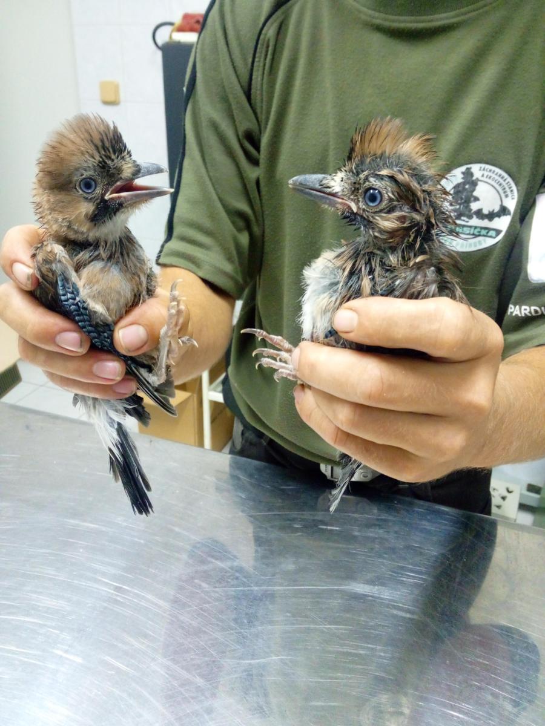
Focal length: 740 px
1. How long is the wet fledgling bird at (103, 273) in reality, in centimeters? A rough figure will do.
20 centimeters
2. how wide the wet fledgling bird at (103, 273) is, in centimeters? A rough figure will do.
6 centimeters
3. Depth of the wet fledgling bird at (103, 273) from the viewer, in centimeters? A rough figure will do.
37 centimeters
